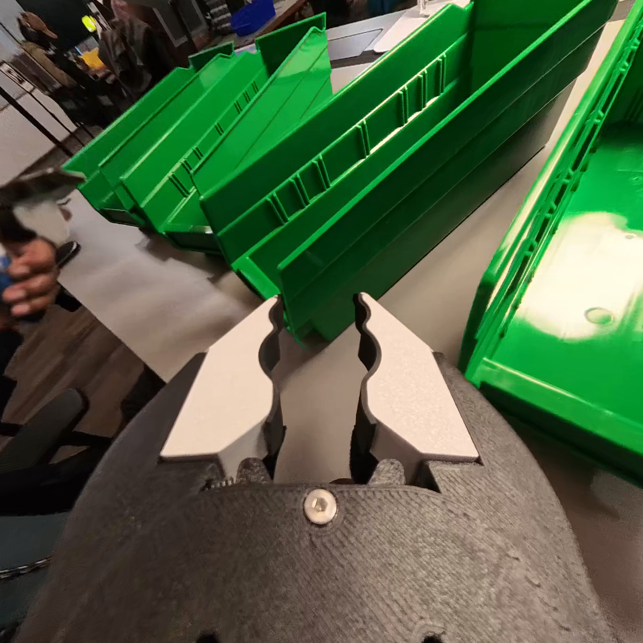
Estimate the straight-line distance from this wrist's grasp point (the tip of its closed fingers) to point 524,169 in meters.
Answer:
0.228

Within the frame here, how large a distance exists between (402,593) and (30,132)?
7.812m

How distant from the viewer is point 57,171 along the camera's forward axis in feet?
0.822

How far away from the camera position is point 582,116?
4.29 inches

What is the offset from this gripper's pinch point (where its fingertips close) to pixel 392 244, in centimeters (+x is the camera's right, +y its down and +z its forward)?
(4.8, -3.6, 2.3)

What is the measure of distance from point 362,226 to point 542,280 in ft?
0.436

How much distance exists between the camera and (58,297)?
0.472m

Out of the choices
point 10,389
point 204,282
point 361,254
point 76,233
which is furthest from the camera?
point 76,233

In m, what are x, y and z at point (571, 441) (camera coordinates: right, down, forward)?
(0.106, 0.051, 0.115)

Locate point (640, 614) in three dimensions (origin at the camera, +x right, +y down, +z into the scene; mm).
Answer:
(125, 115, 106)

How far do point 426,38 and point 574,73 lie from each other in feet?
0.352

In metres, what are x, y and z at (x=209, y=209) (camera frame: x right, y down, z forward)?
(-0.077, -0.077, 0.185)

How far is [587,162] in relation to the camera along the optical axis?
0.214 m

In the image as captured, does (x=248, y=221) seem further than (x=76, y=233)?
No

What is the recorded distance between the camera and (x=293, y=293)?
0.142 metres

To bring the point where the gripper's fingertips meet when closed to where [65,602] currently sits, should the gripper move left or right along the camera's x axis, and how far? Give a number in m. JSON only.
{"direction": "left", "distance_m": 0.038}

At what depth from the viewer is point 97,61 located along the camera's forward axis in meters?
3.045

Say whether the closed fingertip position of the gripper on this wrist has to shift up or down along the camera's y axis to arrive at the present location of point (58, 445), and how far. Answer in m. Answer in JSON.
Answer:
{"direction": "down", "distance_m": 0.198}

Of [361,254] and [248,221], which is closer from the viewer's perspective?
[361,254]

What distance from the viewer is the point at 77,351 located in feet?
5.784

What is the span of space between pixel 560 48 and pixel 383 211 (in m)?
0.150

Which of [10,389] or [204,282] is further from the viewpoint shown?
[10,389]

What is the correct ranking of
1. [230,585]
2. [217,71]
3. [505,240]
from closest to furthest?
[230,585], [505,240], [217,71]

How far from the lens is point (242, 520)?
1.90 inches

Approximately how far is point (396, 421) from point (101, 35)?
2911 millimetres

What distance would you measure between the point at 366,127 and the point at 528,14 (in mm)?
137

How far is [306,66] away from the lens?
0.298m
